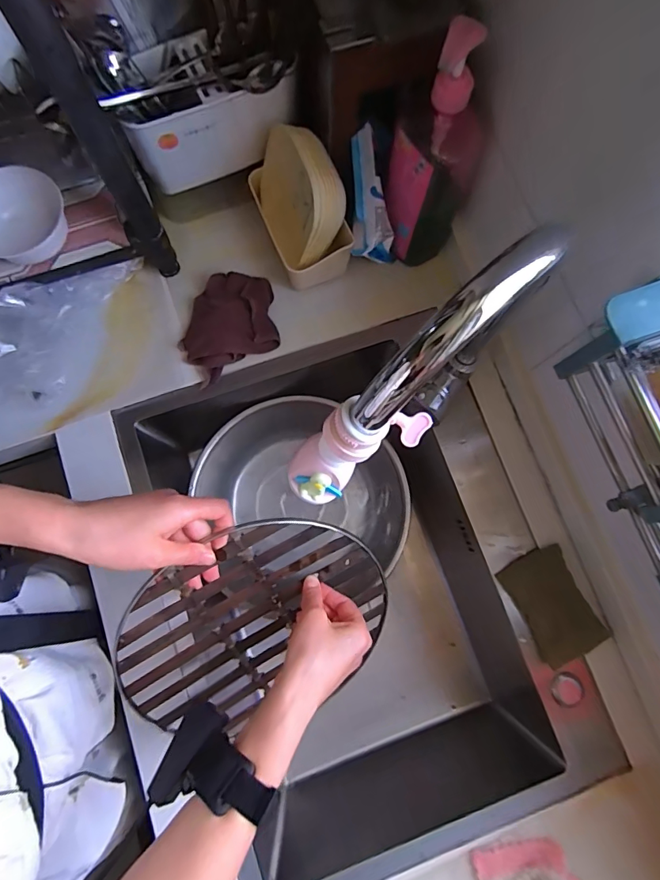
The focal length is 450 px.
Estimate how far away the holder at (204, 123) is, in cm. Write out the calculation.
Edges: (114, 112), (292, 112)
Actual size ~ 20.7 cm
Size in the image = 292 - 114 = 178 px
Distance from the camera = focal length * actual size / size in the image = 450 * 20.7 / 178 = 52.3 cm
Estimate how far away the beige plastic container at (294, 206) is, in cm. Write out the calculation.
Edges: (272, 128), (335, 278)
Actual size ~ 20.0 cm
Size in the image = sqrt((335 - 272)**2 + (278 - 128)**2) = 163 px
Distance from the camera = focal length * actual size / size in the image = 450 * 20.0 / 163 = 55.2 cm
